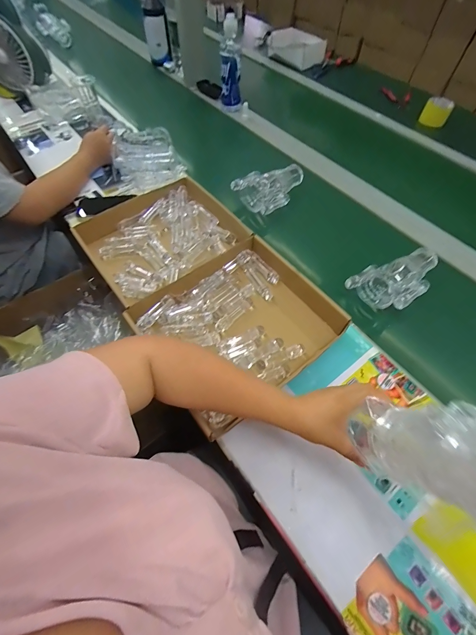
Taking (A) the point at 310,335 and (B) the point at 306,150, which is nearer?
(A) the point at 310,335

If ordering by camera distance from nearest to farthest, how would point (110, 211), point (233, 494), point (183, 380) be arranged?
point (183, 380)
point (233, 494)
point (110, 211)

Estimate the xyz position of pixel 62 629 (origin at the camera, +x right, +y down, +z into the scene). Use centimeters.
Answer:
(-9.7, 17.2, 16.0)

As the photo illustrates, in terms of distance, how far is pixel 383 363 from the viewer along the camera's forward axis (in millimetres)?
530

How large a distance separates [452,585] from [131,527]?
43.7 centimetres

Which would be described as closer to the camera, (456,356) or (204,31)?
(456,356)

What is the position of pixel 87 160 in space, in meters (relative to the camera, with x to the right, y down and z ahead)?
(-0.420, -0.436, 0.806)

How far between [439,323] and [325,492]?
1.313ft

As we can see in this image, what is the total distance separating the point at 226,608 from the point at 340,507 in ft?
0.822

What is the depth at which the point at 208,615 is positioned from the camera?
0.222 metres

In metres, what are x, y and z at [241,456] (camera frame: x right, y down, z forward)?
(0.005, 0.219, 0.457)

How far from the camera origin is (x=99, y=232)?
27.06 inches

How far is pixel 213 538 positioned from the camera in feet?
0.883

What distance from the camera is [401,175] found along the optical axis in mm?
1504

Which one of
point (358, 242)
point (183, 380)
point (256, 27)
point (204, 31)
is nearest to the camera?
point (183, 380)

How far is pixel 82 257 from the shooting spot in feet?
3.037

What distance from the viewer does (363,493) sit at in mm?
428

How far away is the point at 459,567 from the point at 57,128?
1420 millimetres

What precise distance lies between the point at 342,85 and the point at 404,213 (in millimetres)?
629

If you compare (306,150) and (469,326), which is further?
(306,150)

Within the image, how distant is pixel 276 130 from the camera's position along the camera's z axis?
3.539ft

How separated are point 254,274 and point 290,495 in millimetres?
394

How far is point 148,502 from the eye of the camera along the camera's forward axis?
0.817 ft
